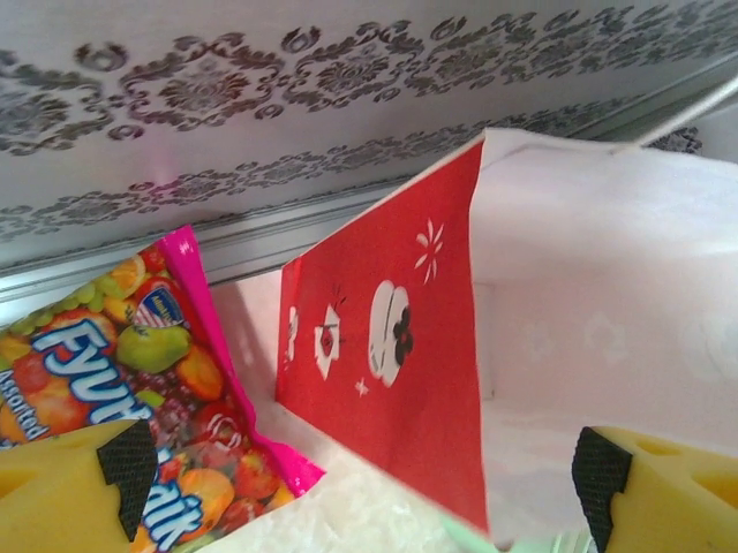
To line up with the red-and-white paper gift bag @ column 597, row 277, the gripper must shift right.
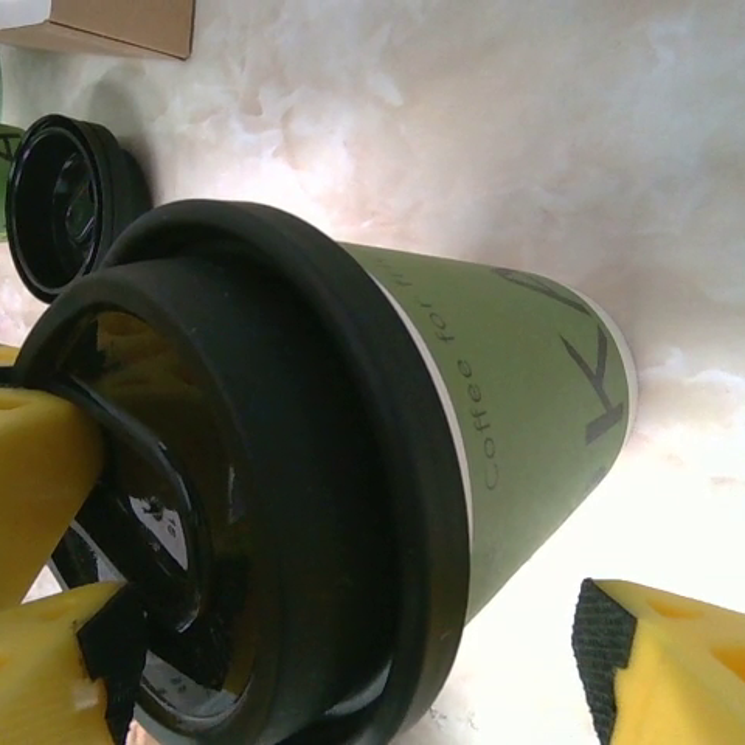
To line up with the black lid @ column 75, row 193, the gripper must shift left.
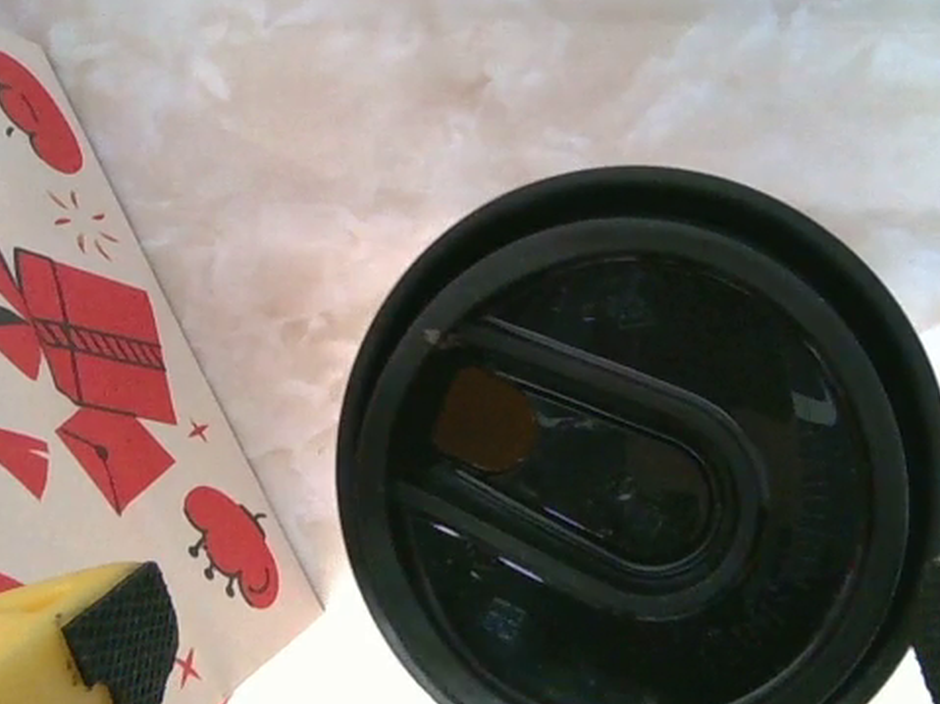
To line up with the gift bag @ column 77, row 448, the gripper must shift left.
